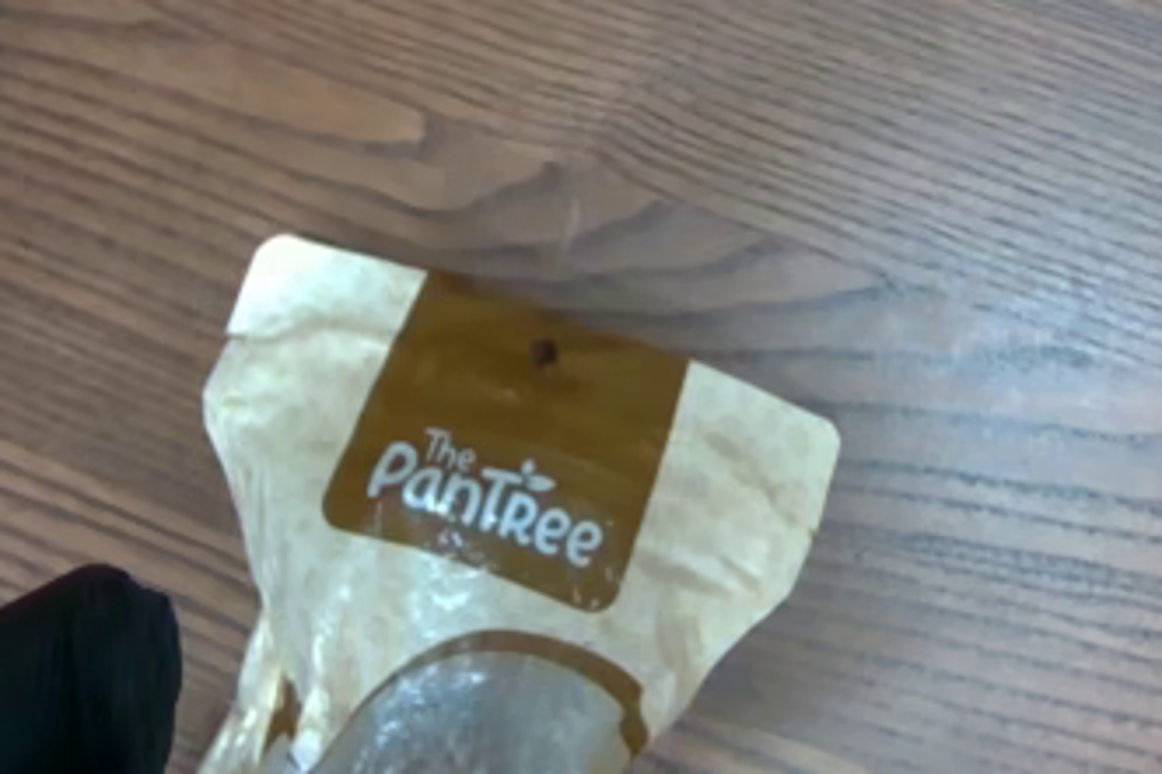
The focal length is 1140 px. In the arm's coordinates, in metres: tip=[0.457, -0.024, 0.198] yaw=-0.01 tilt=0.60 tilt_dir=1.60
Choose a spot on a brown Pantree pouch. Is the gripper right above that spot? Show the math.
Brown Pantree pouch: at (530, 495)
Spot straight below the gripper: (715, 485)
Offset right in the image ≈ -0.040 m
Offset up in the image ≈ -0.001 m
Image right, in the arm's axes = (cos(yaw), sin(yaw)) = (cos(-0.01), sin(-0.01)) = (1.000, -0.010)
Image up, in the arm's axes = (-sin(yaw), cos(yaw)) = (0.010, 1.000)
Move = offset right × image right + offset up × image up = -0.040 × (1.000, -0.010) + (-0.001) × (0.010, 1.000) = (-0.040, -0.001) m
New position = tip + move = (0.457, -0.024) + (-0.040, -0.001) = (0.417, -0.025) m
Length of the move = √((-0.040)² + (-0.001)²) = 0.040 m
Lined up (within 0.02 m)? 0.040 ≥ 0.02, so no
